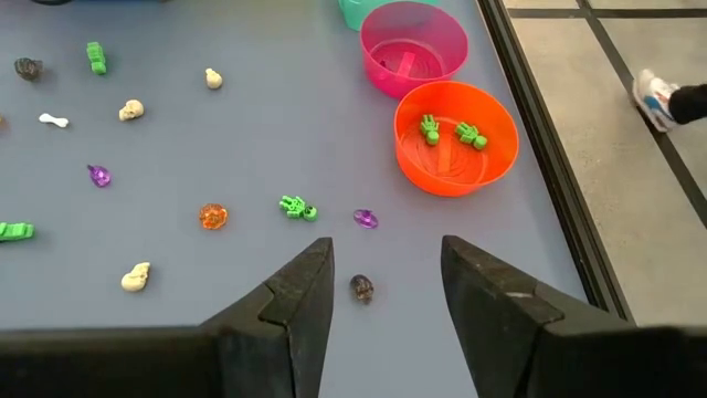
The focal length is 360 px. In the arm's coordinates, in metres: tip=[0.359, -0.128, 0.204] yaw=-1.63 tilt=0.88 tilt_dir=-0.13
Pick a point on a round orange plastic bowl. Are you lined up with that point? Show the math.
Round orange plastic bowl: pixel (450, 169)
Going straight down, the gripper lands at: (344, 344)
Gap right in the picture ~ 0.104 m
Gap up in the picture ~ 0.165 m
Picture right, in the arm's axes = (cos(yaw), sin(yaw)) = (cos(-1.63), sin(-1.63)) = (-0.059, -0.998)
Picture up, in the arm's axes = (-sin(yaw), cos(yaw)) = (0.998, -0.059)
Move = gap right * picture right + gap up * picture up = 0.104 * (-0.059, -0.998) + 0.165 * (0.998, -0.059) = (0.159, -0.114) m
New position = tip + move = (0.359, -0.128) + (0.159, -0.114) = (0.518, -0.242) m
Length of the move = sqrt(0.159**2 + (-0.114)**2) = 0.196 m
Lined up (within 0.02 m)? 0.196 >= 0.02, so no
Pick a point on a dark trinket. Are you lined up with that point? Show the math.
Dark trinket: pixel (361, 285)
Going straight down, the gripper lands at: (344, 344)
Gap right in the picture ~ 0.013 m
Gap up in the picture ~ 0.044 m
Picture right, in the arm's axes = (cos(yaw), sin(yaw)) = (cos(-1.63), sin(-1.63)) = (-0.059, -0.998)
Picture up, in the arm's axes = (-sin(yaw), cos(yaw)) = (0.998, -0.059)
Move = gap right * picture right + gap up * picture up = 0.013 * (-0.059, -0.998) + 0.044 * (0.998, -0.059) = (0.043, -0.016) m
New position = tip + move = (0.359, -0.128) + (0.043, -0.016) = (0.402, -0.144) m
Length of the move = sqrt(0.043**2 + (-0.016)**2) = 0.046 m
Lined up (within 0.02 m)? 0.046 >= 0.02, so no
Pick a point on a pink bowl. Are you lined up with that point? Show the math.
Pink bowl: pixel (413, 37)
Going straight down, the gripper lands at: (344, 344)
Gap right in the picture ~ 0.076 m
Gap up in the picture ~ 0.341 m
Picture right, in the arm's axes = (cos(yaw), sin(yaw)) = (cos(-1.63), sin(-1.63)) = (-0.059, -0.998)
Picture up, in the arm's axes = (-sin(yaw), cos(yaw)) = (0.998, -0.059)
Move = gap right * picture right + gap up * picture up = 0.076 * (-0.059, -0.998) + 0.341 * (0.998, -0.059) = (0.336, -0.096) m
New position = tip + move = (0.359, -0.128) + (0.336, -0.096) = (0.695, -0.224) m
Length of the move = sqrt(0.336**2 + (-0.096)**2) = 0.349 m
Lined up (within 0.02 m)? 0.349 >= 0.02, so no
